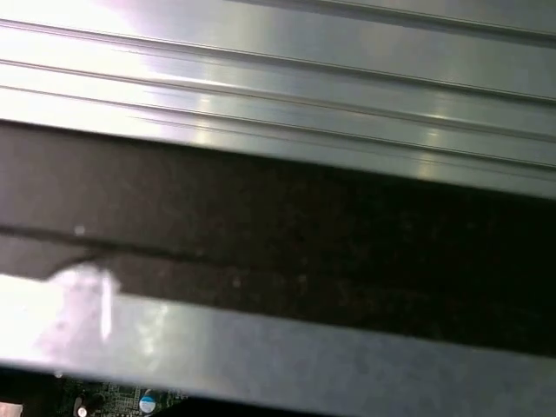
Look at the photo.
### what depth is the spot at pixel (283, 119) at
About 20.4 cm.

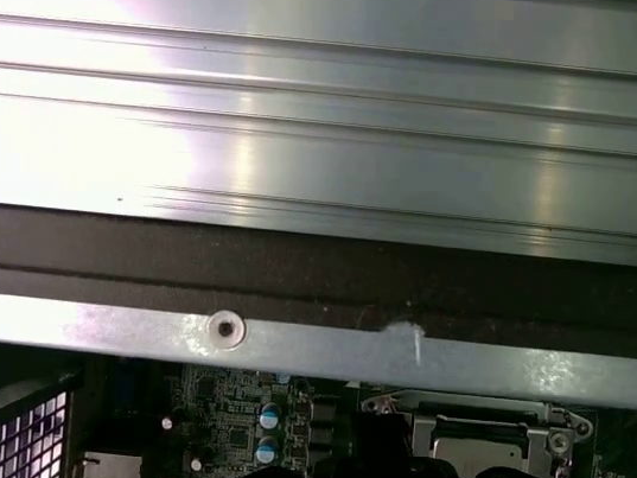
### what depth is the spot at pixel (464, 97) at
About 23.1 cm.

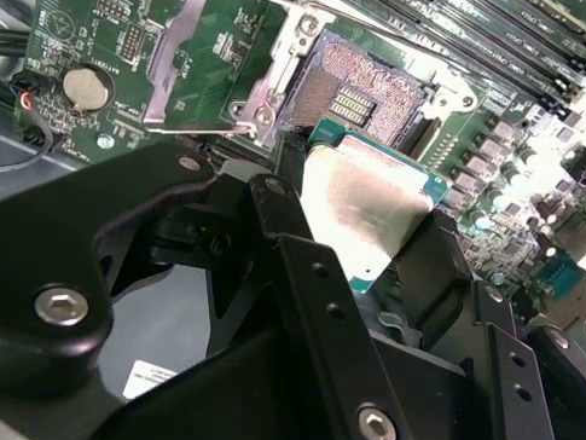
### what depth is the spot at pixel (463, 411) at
About 8.4 cm.

